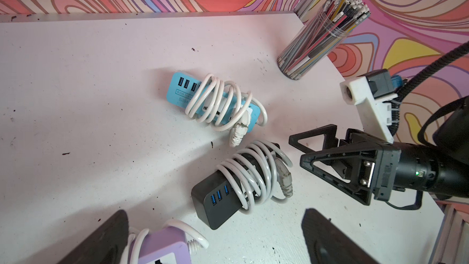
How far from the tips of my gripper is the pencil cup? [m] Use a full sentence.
The distance separating the pencil cup from the fingertips is 0.434 m.
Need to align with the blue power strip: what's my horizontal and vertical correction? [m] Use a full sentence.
Aiming the tool tip at the blue power strip without moving forward requires 0.048 m left and 0.002 m up.
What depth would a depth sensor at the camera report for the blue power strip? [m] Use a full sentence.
The range from the camera to the blue power strip is 0.287 m.
